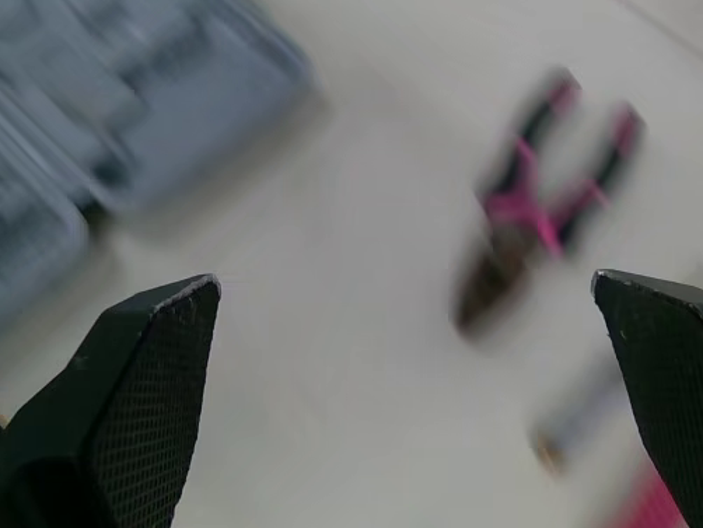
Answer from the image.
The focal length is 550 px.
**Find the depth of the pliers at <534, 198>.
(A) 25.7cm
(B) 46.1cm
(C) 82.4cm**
A

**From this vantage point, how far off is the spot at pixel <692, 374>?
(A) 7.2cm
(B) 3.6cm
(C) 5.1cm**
A

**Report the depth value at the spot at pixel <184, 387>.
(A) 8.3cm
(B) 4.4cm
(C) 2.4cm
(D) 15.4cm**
A

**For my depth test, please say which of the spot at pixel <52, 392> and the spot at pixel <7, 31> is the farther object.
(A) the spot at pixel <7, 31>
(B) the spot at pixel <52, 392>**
A

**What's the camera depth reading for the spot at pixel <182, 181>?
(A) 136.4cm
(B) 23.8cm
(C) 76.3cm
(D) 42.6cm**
B

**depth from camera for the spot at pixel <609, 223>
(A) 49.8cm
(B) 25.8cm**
B

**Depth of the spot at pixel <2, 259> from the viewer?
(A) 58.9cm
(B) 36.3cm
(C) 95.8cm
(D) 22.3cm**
D

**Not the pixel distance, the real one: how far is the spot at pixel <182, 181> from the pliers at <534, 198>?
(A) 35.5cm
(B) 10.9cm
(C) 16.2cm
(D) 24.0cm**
C

